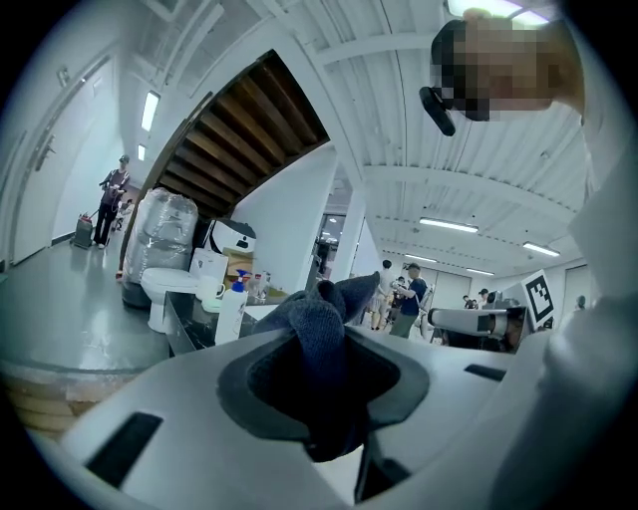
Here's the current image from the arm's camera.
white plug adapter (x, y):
No white plug adapter in view.
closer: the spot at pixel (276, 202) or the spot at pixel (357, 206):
The spot at pixel (276, 202).
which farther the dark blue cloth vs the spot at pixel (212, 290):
The spot at pixel (212, 290).
